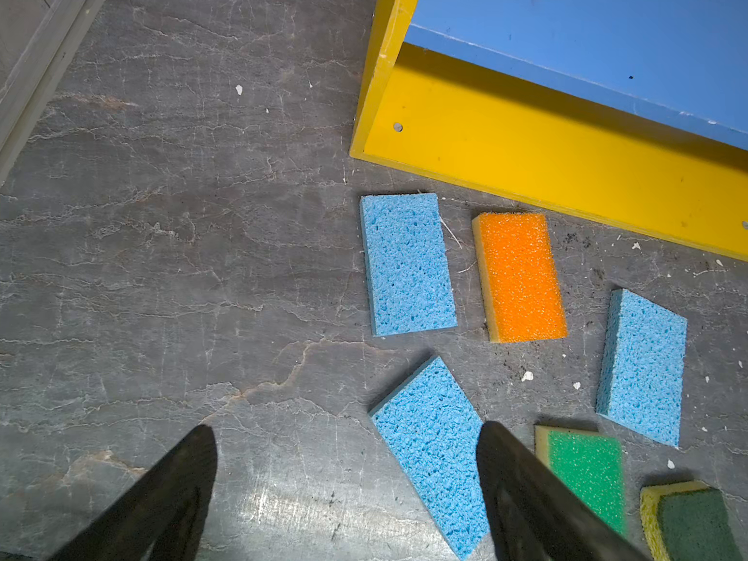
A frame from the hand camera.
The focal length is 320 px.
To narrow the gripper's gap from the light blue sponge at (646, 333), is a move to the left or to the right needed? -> Right.
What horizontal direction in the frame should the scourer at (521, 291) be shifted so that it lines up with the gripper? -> Left.
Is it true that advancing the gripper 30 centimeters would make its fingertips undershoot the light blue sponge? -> No.
